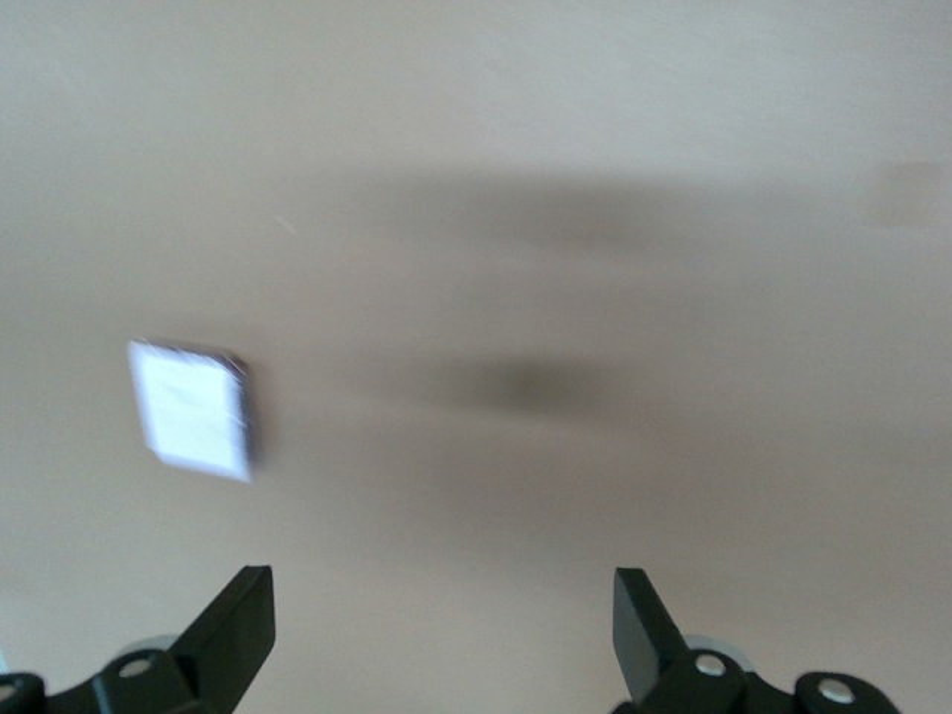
end effector tip to the pale lavender phone distance - 303 millimetres
